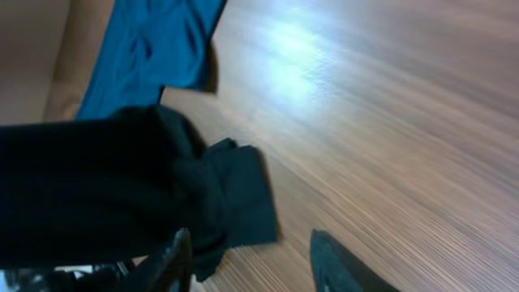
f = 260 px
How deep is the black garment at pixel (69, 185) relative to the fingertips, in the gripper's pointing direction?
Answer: 184 millimeters along the approach axis.
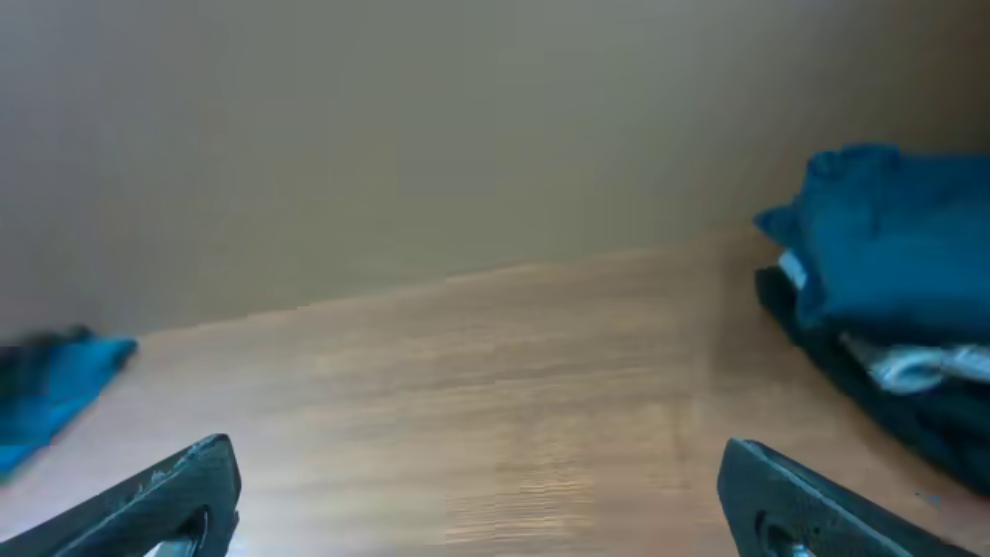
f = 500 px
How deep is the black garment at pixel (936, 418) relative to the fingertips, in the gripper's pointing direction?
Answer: 141 millimeters along the approach axis.
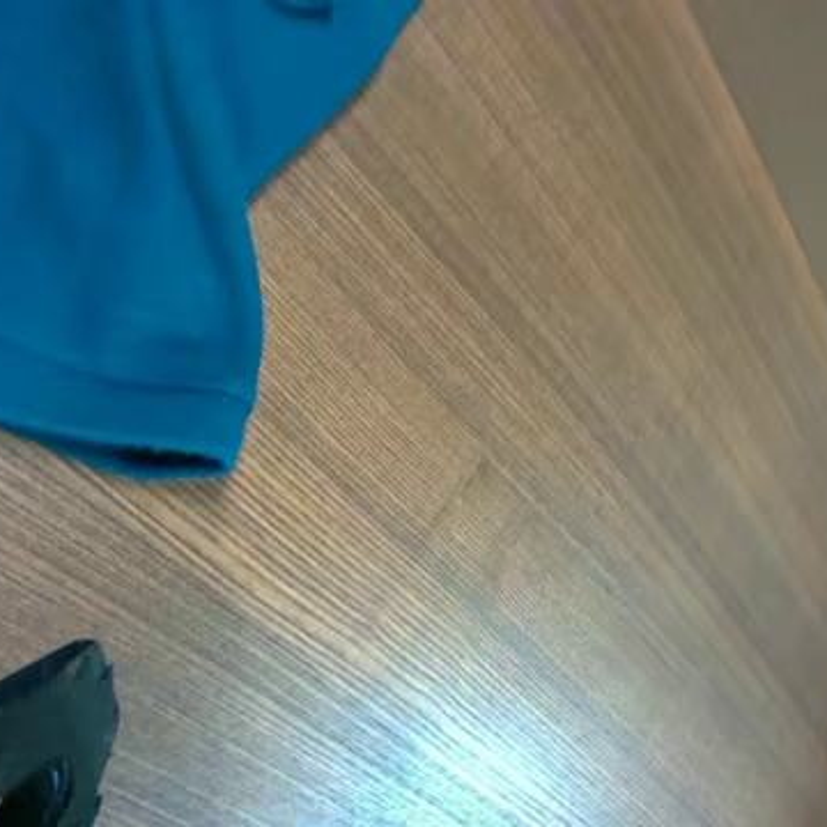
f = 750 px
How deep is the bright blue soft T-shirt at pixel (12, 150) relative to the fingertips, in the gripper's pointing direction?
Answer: 120 millimeters along the approach axis.
